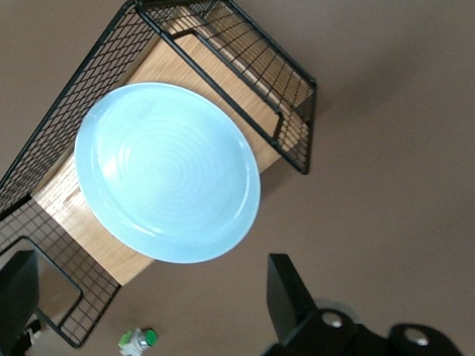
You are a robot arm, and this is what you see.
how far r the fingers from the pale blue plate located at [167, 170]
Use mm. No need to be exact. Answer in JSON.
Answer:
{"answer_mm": 170}
